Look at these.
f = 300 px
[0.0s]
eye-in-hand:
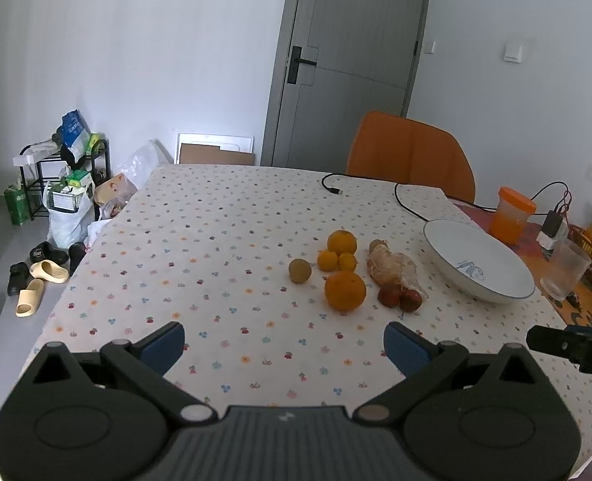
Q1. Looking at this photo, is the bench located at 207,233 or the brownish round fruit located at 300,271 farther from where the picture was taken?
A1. The bench.

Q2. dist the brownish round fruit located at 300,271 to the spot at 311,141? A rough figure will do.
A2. Approximately 163cm.

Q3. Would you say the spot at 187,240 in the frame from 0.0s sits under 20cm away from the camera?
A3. No.

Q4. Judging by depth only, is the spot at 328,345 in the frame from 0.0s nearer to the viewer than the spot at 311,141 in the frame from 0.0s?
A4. Yes.

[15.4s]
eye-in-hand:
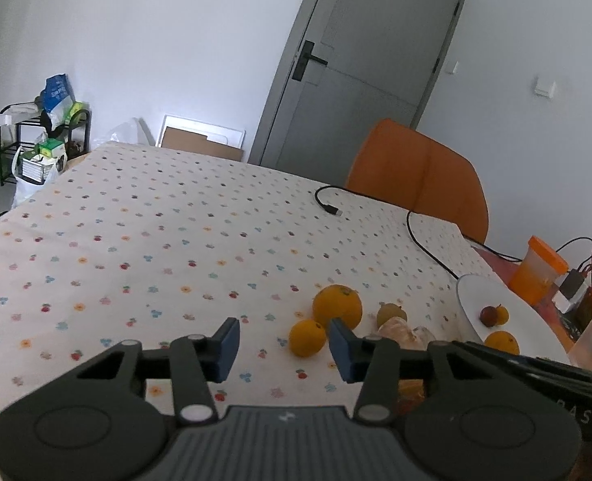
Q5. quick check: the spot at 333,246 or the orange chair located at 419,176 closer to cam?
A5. The spot at 333,246.

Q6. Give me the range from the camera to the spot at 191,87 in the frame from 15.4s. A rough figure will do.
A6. Approximately 141cm.

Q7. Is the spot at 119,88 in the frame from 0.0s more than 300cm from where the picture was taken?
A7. No.

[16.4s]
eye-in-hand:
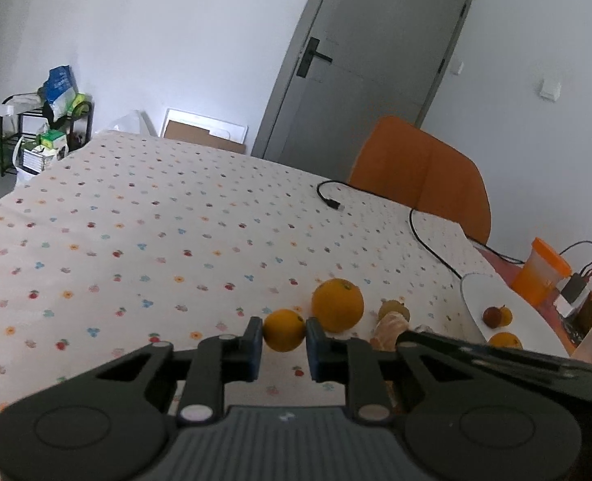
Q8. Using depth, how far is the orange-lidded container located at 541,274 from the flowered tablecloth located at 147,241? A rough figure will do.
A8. Approximately 60cm.

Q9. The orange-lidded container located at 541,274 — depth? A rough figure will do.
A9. Approximately 41cm.

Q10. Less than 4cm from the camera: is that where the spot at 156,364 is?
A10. No.

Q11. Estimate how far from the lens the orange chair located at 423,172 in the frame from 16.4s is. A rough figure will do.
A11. Approximately 76cm.

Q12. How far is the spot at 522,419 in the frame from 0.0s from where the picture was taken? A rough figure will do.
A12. Approximately 4cm.

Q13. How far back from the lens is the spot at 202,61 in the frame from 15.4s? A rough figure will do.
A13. Approximately 134cm.

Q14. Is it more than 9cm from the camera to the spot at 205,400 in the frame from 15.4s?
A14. No.

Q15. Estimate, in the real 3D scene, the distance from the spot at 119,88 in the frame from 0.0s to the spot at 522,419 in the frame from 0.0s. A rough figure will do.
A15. Approximately 202cm.

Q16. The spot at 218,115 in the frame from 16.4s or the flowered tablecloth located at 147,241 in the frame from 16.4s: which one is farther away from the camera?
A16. The spot at 218,115 in the frame from 16.4s.

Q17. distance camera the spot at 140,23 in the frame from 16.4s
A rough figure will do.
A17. Approximately 114cm.

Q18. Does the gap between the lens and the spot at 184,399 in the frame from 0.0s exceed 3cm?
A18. Yes.

